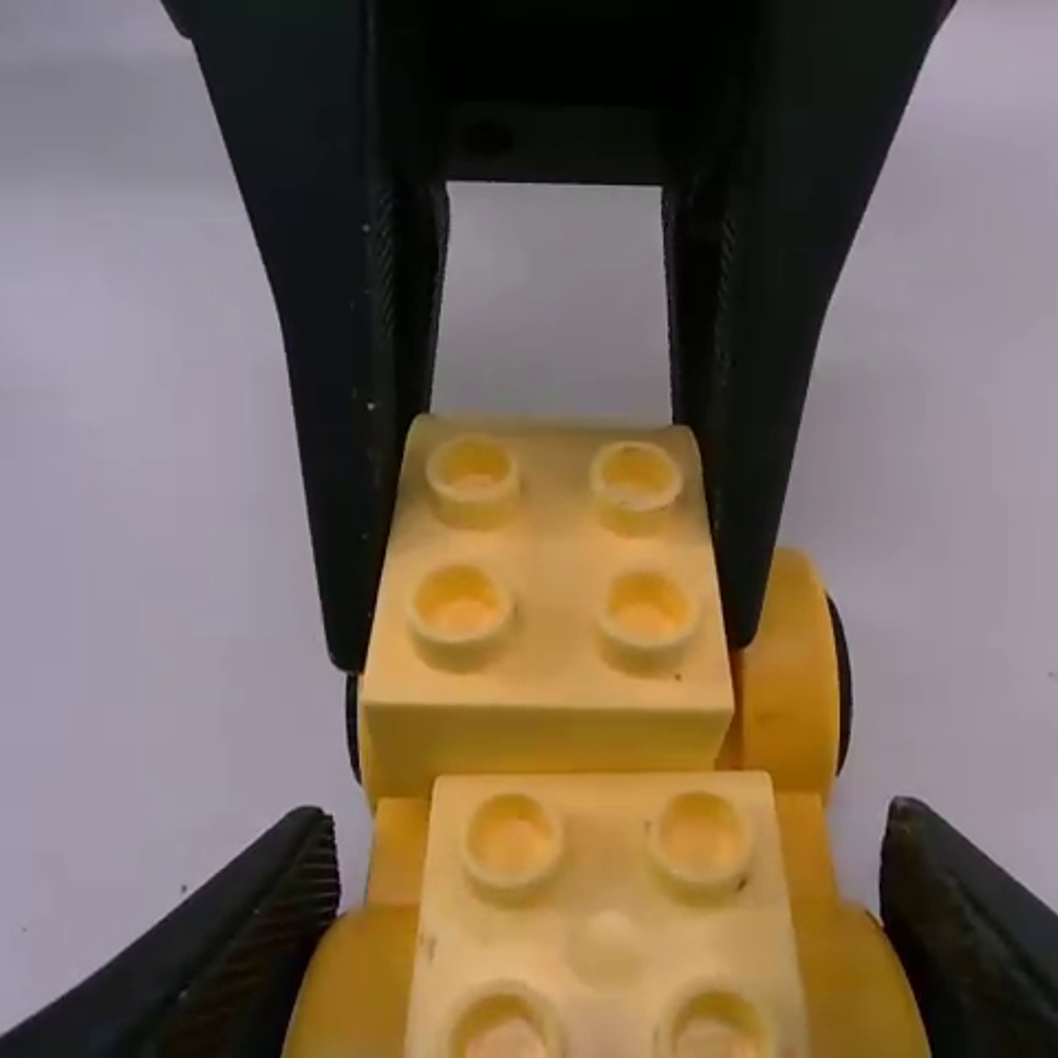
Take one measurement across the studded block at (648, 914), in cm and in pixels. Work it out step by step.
Actual span ≈ 3.0 cm
Endpoints: (419, 914), (790, 914)
Span in pixels = 790 - 419 = 371 px
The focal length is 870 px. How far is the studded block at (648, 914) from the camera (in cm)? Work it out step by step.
Distance from the camera = focal length · actual span / span in pixels = 870 · 3.0 / 371 = 7.0 cm
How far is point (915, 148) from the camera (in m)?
0.245
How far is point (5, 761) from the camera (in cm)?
12.1
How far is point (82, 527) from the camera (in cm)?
15.0
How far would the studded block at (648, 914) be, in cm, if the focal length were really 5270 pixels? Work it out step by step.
Distance from the camera = focal length · actual span / span in pixels = 5270 · 3.0 / 371 = 42.6 cm
